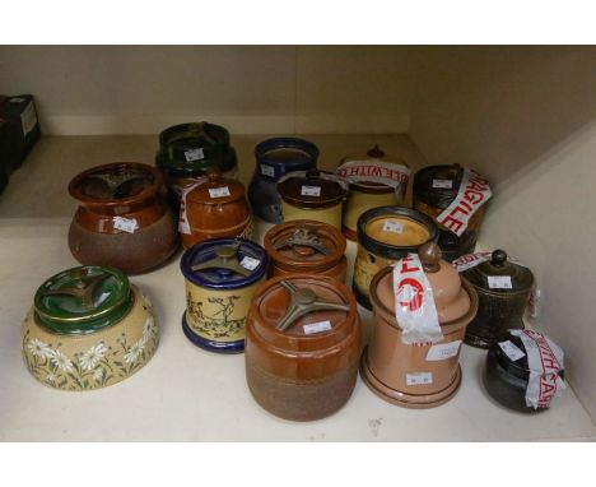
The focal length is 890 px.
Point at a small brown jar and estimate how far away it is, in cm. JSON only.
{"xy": [302, 346], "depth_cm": 91.6}
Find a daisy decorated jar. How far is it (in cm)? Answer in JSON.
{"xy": [88, 329], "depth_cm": 97.2}
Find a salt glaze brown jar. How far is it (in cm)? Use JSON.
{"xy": [418, 358], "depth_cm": 96.6}
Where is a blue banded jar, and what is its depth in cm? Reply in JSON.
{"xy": [220, 291], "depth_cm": 101.3}
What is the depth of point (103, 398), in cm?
99.9
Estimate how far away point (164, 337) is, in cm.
108.9
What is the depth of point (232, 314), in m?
1.03
